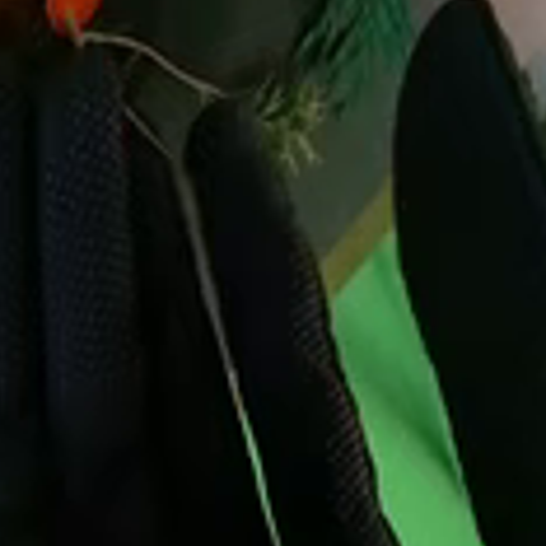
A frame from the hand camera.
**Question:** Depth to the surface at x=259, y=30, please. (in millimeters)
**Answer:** ~169 mm.

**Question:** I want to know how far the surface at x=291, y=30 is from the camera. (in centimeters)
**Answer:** ~18.4 cm.

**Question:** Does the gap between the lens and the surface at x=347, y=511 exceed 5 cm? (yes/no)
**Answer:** Yes.

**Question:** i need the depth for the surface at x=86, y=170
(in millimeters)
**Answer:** ~85 mm.

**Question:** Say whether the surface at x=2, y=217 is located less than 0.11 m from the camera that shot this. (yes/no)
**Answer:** Yes.

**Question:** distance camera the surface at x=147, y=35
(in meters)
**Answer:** ~0.131 m.

